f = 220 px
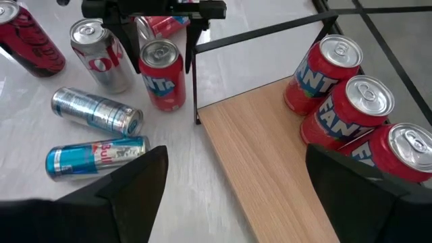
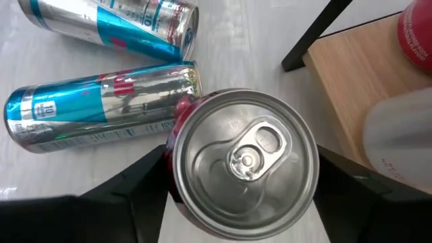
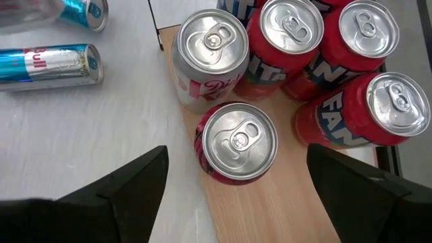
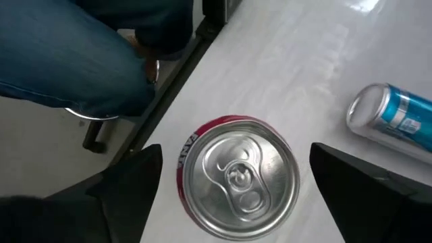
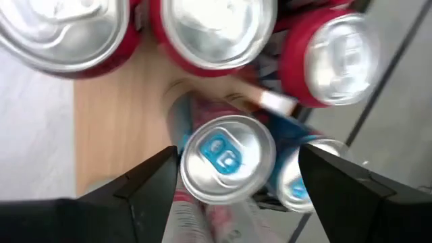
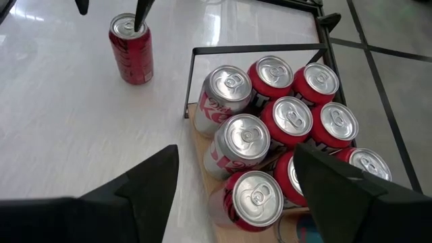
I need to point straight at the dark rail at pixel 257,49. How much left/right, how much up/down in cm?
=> right: 4.4 and up: 4.4
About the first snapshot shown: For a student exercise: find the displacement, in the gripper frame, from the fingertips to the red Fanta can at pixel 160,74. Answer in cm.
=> left: 8.4, up: 1.0 and forward: 21.0
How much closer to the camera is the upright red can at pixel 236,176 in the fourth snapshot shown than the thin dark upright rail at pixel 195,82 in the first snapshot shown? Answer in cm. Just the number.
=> 18.3
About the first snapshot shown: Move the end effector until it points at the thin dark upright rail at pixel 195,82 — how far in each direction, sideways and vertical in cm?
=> left: 3.6 and up: 0.4
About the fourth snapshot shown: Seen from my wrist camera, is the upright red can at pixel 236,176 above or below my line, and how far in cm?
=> down: 0.4
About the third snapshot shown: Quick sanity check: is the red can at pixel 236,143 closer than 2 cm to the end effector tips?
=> no
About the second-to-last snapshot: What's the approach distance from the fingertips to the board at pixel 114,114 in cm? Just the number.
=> 11.6
